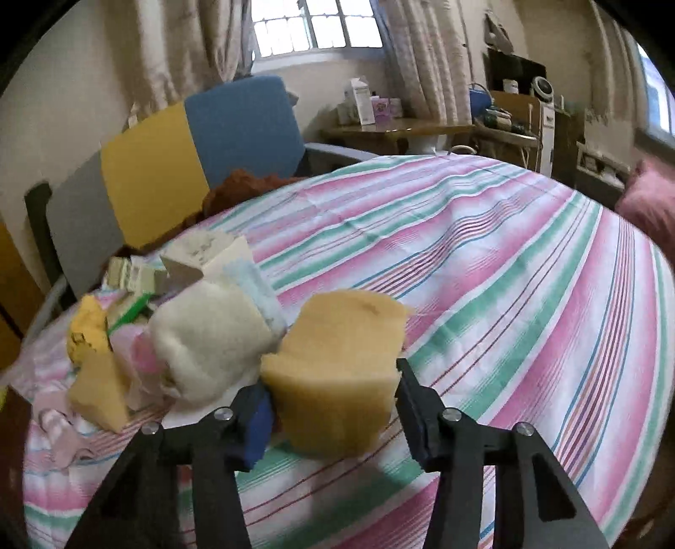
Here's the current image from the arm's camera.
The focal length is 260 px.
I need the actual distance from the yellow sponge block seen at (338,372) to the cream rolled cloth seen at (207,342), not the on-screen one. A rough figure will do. Looks like 6 cm.
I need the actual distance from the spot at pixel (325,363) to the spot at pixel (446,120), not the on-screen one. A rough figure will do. Looks like 139 cm.
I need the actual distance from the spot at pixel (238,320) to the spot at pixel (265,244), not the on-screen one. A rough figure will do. Looks like 18 cm.
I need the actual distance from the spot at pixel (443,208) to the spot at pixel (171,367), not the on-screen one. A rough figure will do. Looks like 31 cm.
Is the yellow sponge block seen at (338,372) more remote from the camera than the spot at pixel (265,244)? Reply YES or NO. NO
